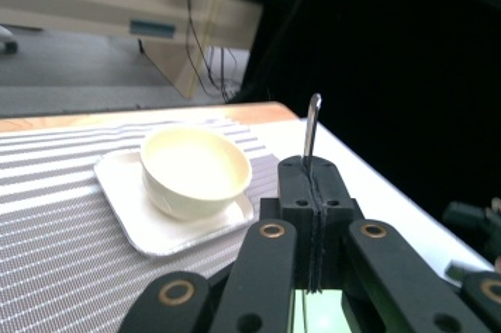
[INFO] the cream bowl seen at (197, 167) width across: 5 in.
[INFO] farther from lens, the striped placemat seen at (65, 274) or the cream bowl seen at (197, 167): The cream bowl.
